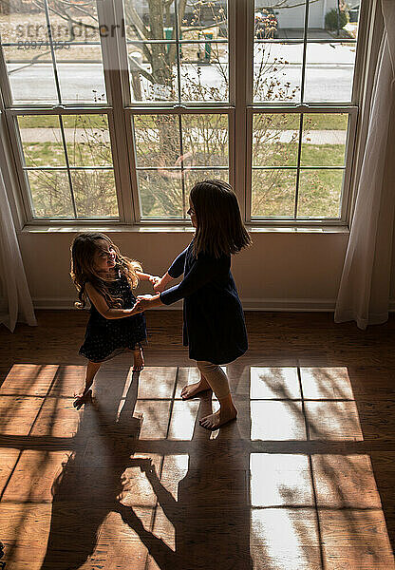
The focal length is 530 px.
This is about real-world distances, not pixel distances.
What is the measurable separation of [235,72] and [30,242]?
63.3 inches

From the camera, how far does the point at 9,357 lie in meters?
3.06

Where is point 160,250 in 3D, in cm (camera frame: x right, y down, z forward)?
(-23, -22, 331)

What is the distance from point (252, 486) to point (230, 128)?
1.92 m

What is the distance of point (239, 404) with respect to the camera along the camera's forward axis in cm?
266

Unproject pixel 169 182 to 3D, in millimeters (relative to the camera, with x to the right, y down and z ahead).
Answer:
(-169, -617, 3188)

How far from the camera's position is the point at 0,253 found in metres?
3.19

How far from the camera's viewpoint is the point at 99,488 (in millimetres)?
2240

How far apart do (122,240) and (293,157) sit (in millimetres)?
1148

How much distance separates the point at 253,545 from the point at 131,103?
2.35m

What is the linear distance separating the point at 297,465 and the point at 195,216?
3.86 feet

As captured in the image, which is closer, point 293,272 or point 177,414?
point 177,414

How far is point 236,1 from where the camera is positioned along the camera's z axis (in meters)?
2.70

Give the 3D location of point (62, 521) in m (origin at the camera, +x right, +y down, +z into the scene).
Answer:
(-0.54, 0.94, 2.11)

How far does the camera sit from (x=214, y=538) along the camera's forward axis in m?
2.02

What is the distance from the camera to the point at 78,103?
3.02m

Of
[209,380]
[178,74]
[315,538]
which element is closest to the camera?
[315,538]

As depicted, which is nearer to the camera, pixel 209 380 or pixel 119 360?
pixel 209 380

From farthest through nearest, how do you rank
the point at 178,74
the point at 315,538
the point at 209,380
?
the point at 178,74 > the point at 209,380 > the point at 315,538

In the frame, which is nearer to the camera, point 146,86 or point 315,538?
point 315,538

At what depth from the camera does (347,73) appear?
9.43 ft

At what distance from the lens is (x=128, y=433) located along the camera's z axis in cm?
251

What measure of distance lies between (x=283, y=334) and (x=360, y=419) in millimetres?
778
